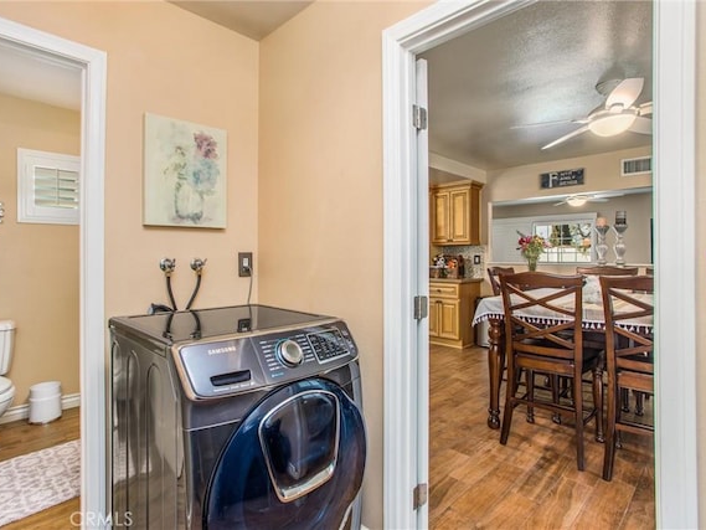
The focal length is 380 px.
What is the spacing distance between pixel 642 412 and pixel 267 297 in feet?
9.54

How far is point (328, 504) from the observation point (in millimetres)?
1197

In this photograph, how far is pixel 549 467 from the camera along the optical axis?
7.18 feet

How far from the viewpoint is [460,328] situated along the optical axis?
5.01m

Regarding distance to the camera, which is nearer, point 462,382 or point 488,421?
point 488,421

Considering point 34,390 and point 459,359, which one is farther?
point 459,359

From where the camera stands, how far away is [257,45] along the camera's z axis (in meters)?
2.11

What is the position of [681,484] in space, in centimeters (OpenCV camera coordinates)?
(74, 50, 88)

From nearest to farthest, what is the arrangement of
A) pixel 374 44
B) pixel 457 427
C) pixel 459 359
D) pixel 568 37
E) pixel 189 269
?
pixel 374 44
pixel 189 269
pixel 568 37
pixel 457 427
pixel 459 359

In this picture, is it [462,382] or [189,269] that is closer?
[189,269]

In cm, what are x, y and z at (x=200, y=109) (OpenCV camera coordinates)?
(-78, -79, 189)

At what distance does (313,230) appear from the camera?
1787 mm

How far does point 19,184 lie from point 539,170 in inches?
220

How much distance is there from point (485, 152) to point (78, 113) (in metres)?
4.23

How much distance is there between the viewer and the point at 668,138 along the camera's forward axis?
0.89 metres

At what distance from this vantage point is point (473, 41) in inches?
91.4

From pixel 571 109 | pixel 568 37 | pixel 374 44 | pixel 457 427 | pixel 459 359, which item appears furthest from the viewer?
pixel 459 359

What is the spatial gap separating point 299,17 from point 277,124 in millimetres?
513

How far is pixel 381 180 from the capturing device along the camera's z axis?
1.50 m

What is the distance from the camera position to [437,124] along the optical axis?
3760mm

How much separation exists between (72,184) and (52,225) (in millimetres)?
360

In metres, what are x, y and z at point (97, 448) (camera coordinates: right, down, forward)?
(-1.07, 0.76, 1.53)

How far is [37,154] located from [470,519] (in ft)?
12.2
